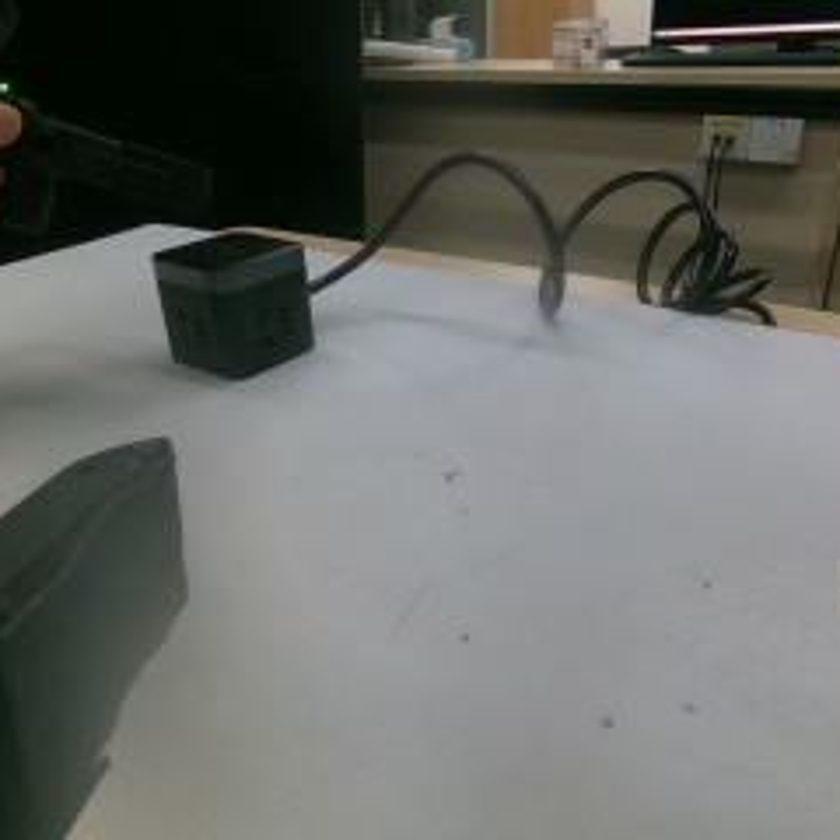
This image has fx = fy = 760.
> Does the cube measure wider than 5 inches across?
No.
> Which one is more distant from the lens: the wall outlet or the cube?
The wall outlet.
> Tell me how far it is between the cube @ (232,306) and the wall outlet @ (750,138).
49.5 inches.
